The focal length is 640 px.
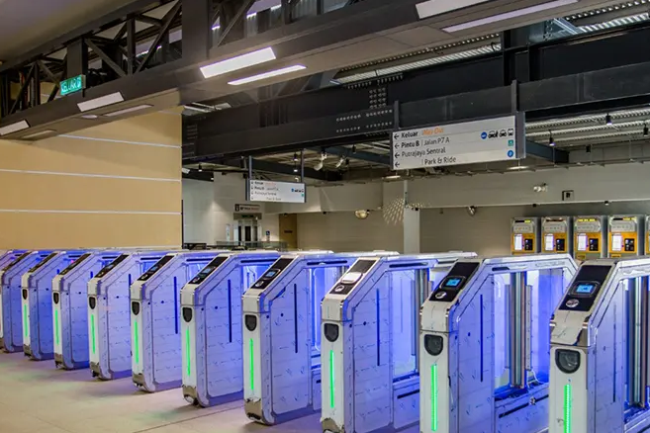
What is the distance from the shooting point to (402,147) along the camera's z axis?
304 inches

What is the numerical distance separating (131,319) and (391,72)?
182 inches

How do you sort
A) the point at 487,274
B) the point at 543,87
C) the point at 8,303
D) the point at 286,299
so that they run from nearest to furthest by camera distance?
the point at 487,274 < the point at 286,299 < the point at 543,87 < the point at 8,303

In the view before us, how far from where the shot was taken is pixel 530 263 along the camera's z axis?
4.61 metres

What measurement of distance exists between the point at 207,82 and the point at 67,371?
142 inches

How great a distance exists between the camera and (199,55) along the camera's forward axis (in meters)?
5.88

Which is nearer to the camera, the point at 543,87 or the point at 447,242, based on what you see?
the point at 543,87

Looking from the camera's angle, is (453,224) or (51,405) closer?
(51,405)

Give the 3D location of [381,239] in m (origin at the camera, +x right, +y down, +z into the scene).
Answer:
(1.87, 0.78, 20.96)

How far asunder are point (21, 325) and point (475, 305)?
22.3ft

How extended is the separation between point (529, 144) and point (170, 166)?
319 inches

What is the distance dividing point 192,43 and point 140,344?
2.84m

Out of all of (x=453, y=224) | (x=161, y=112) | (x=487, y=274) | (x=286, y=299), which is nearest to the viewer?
(x=487, y=274)

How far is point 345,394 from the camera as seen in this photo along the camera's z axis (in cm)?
442

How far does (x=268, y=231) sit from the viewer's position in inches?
905

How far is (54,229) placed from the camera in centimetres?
1059

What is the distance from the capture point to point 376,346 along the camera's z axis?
467 cm

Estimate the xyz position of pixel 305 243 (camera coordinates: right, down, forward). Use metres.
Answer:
(-0.69, 1.02, 23.49)

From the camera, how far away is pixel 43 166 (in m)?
10.5

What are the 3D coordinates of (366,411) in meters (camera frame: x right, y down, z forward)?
(0.30, 1.42, 4.55)

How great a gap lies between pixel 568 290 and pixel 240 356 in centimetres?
342

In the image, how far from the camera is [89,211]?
10.9 meters

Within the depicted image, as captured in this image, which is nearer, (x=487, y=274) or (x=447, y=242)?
(x=487, y=274)
